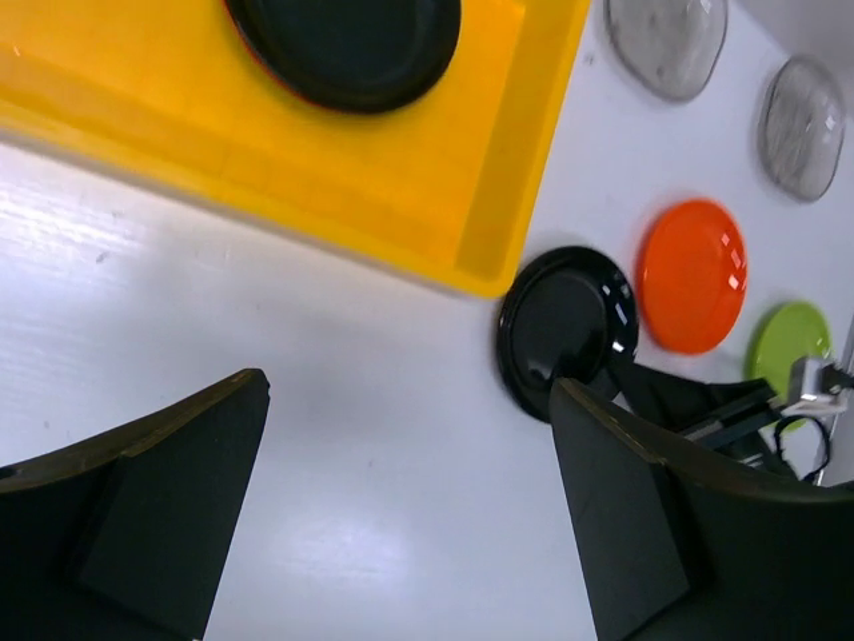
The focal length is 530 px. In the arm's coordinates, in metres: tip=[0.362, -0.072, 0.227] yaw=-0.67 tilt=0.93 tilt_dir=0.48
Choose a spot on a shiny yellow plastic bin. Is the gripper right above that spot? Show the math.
Shiny yellow plastic bin: at (150, 87)
Where the gripper would land: (261, 331)
Error right in the picture ≈ -0.061 m
Error up in the picture ≈ 0.140 m
Picture right, in the arm's axes = (cos(yaw), sin(yaw)) = (cos(-0.67), sin(-0.67)) = (0.784, -0.621)
Picture up, in the arm's axes = (-sin(yaw), cos(yaw)) = (0.621, 0.784)
Move = error right × picture right + error up × picture up = -0.061 × (0.784, -0.621) + 0.140 × (0.621, 0.784) = (0.039, 0.148) m
Goal = tip + move = (0.362, -0.072) + (0.039, 0.148) = (0.401, 0.076) m
Distance to move = √(0.039² + 0.148²) = 0.153 m
Lined up (within 0.02 m)? 0.153 ≥ 0.02, so no
